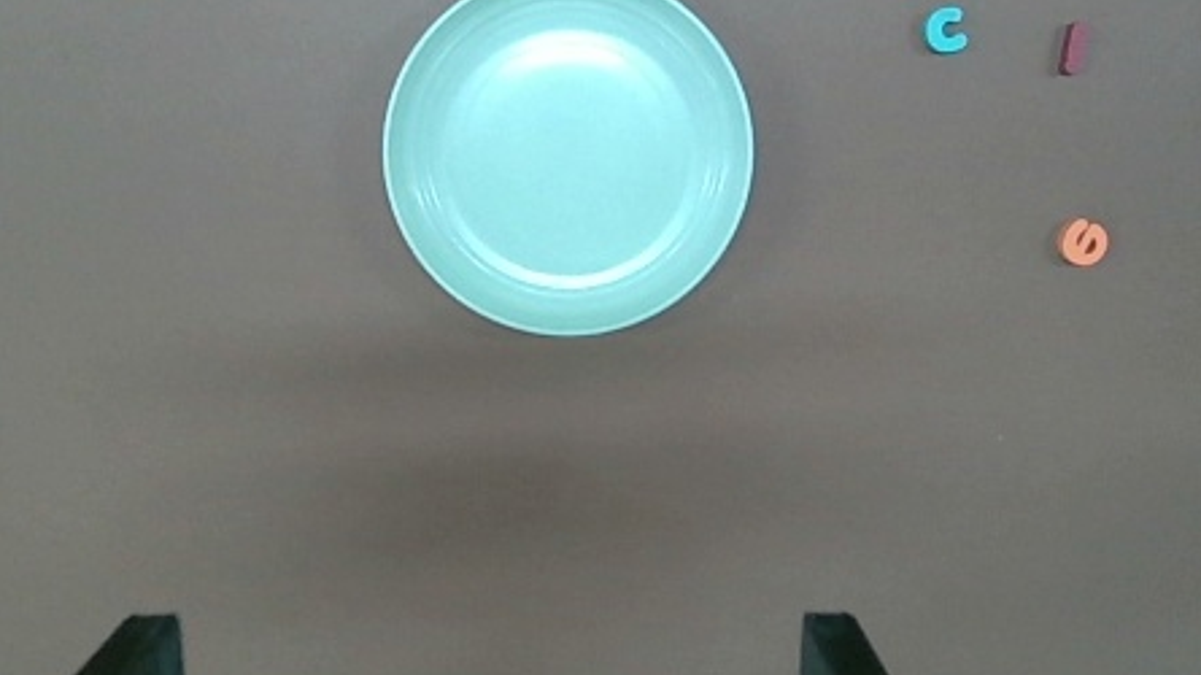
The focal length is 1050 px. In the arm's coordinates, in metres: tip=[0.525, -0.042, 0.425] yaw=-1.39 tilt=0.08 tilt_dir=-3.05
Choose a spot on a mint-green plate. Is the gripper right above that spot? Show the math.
Mint-green plate: pixel (568, 120)
Spot straight below the gripper: (548, 223)
Offset right in the picture ≈ 0.011 m
Offset up in the picture ≈ 0.056 m
Picture right, in the arm's axes = (cos(yaw), sin(yaw)) = (cos(-1.39), sin(-1.39)) = (0.180, -0.984)
Picture up, in the arm's axes = (-sin(yaw), cos(yaw)) = (0.984, 0.180)
Move = offset right × picture right + offset up × picture up = 0.011 × (0.180, -0.984) + 0.056 × (0.984, 0.180) = (0.057, -0.001) m
New position = tip + move = (0.525, -0.042) + (0.057, -0.001) = (0.582, -0.043) m
Length of the move = √(0.057² + (-0.001)²) = 0.057 m
Lined up (within 0.02 m)? 0.057 ≥ 0.02, so no
